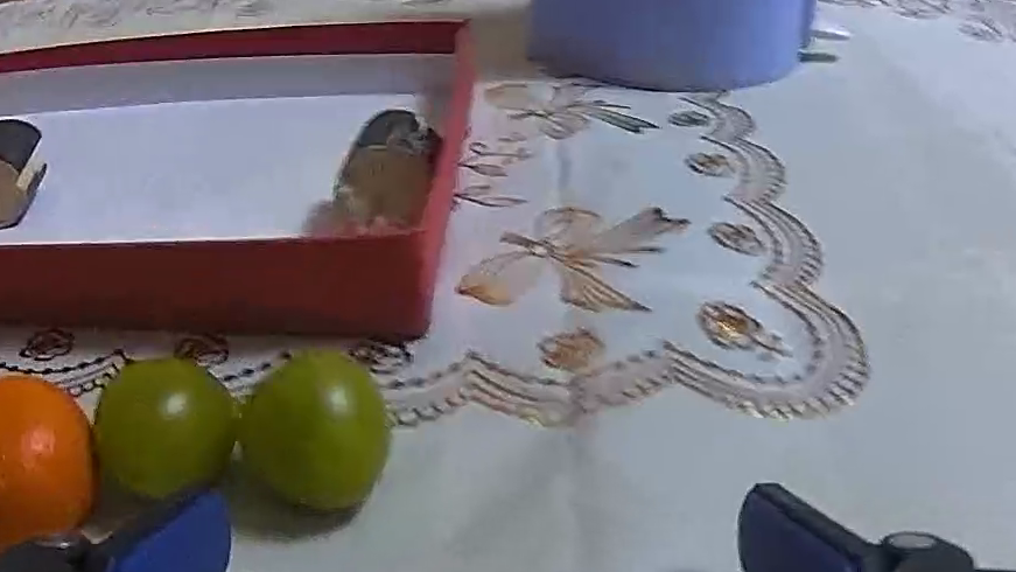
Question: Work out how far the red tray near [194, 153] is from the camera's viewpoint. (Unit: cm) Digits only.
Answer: 35.5

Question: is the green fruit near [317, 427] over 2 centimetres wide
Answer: yes

